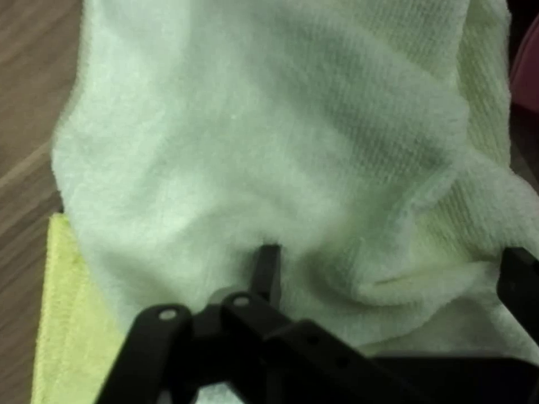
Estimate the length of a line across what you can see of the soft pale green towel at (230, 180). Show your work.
Physical span ≈ 17.9 cm
Edge pixels: (57, 180), (522, 180)
Apparent span = 522 − 57 = 465 px
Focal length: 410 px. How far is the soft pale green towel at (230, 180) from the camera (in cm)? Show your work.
Distance = focal length × physical span / apparent span = 410 × 17.9 / 465 = 15.8 cm
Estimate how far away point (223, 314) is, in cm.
11.1
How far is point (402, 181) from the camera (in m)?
0.146
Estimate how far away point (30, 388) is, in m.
0.207
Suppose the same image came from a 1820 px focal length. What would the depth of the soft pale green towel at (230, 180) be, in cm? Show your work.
Distance = focal length × physical span / apparent span = 1820 × 17.9 / 465 = 70.1 cm
